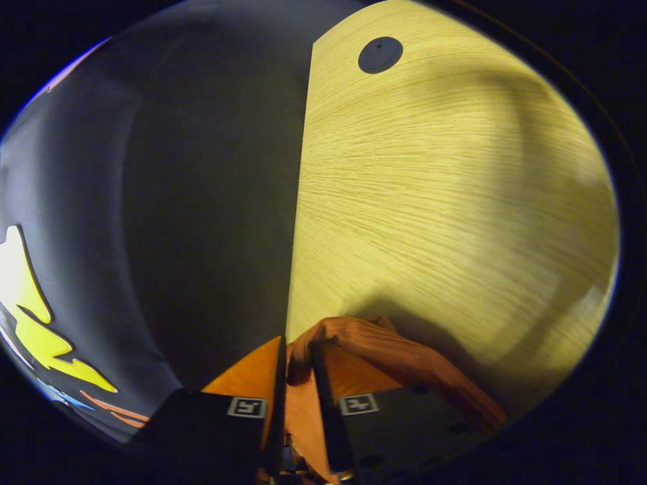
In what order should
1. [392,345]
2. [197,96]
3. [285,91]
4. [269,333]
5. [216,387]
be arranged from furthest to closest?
[269,333], [285,91], [197,96], [392,345], [216,387]

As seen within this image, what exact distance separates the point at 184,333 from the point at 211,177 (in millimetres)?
234

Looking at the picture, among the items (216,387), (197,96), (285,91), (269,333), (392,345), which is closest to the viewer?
(216,387)

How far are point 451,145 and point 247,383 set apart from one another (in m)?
0.171

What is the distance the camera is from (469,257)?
0.311 feet

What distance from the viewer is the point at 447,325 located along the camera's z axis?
10.7 centimetres

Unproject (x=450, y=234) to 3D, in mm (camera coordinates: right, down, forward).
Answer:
(71, -6, 105)

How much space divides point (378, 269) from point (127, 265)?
10.39 inches

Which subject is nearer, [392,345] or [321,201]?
[392,345]

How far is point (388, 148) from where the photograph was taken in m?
0.137

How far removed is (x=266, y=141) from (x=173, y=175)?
123mm

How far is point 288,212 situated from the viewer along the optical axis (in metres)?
0.287

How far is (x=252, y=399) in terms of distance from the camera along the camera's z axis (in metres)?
0.058

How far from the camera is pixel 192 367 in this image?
23.2 cm

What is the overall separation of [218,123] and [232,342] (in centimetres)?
34.6

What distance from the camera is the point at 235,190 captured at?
232 mm

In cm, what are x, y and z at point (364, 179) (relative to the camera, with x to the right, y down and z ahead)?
(3.4, -5.7, 16.5)

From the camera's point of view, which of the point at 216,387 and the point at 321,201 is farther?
the point at 321,201

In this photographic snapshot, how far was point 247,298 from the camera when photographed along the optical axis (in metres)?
0.282

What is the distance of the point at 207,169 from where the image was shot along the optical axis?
0.204 m

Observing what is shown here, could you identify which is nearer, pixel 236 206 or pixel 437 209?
pixel 437 209

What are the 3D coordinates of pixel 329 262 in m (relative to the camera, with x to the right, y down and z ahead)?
(0.006, 0.024, 0.227)

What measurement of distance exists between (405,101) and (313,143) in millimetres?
146
